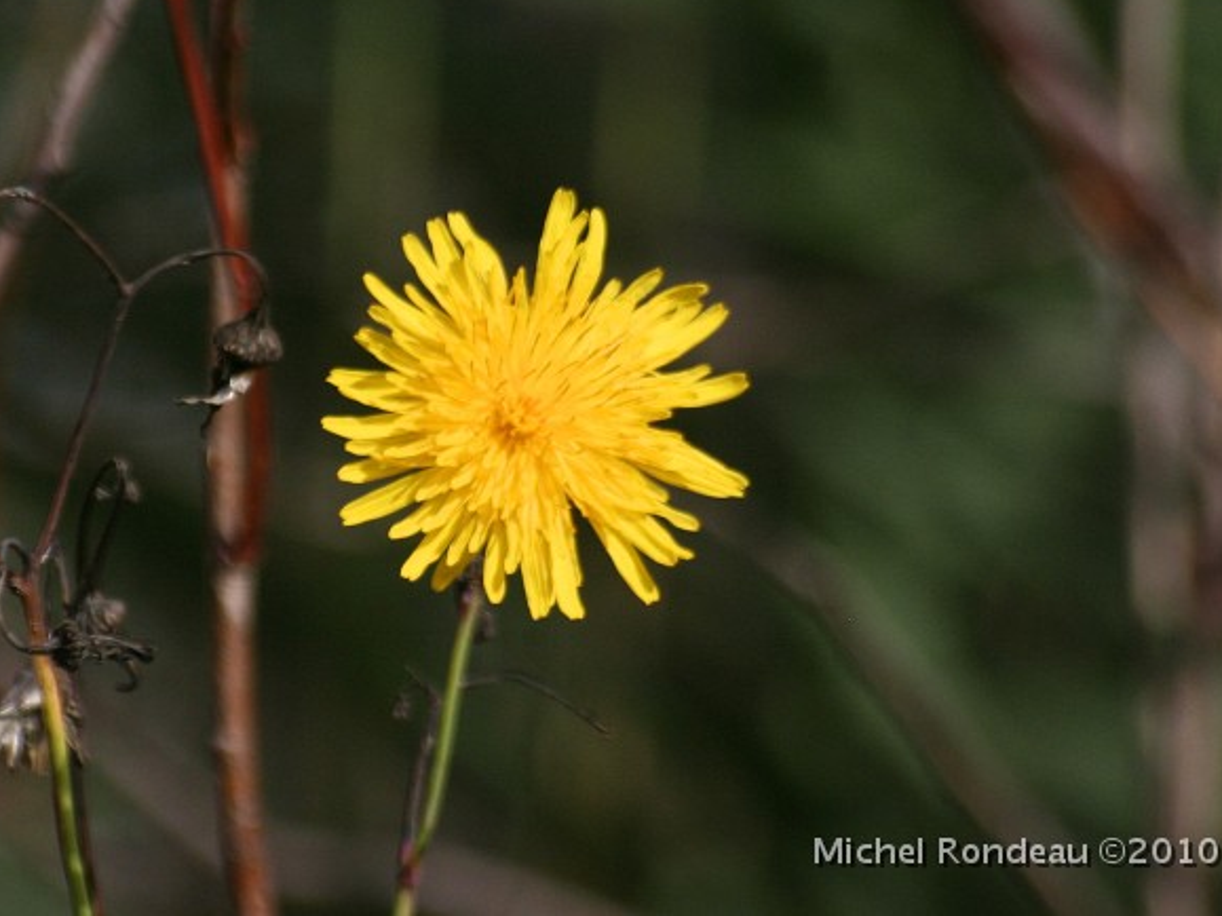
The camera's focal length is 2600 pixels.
[request] To pick up the yellow flower at (530, 410), how wide is it across?
[reply] 36 mm wide.
[request] camera to the yellow flower at (530, 410) distance pls
[reply] 228 mm from the camera.
